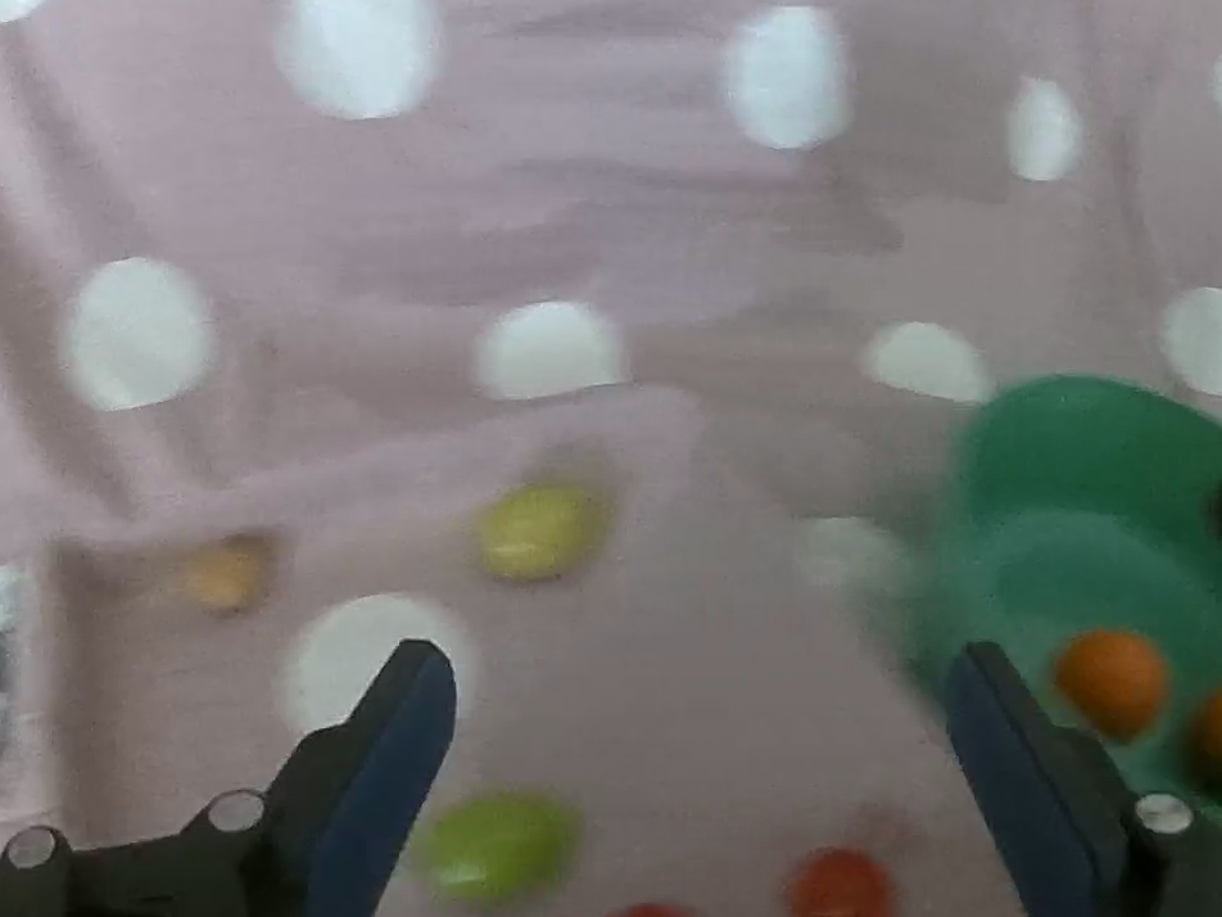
If the camera pans right, will the red fruit at [838, 898] drift toward the middle of the frame? -> yes
Bucketing x into two bins where bin 0 is the right half, which does the part of the spotted pink cloth at [318, 132] fall in, column 1 or column 0? -> column 1
Suppose the spotted pink cloth at [318, 132] gets flicked horizontally so it crosses the whole picture before leaving. Does it go left or right? -> right
If only the left half of the picture were kept, would the red fruit at [838, 898] be cropped out? -> yes
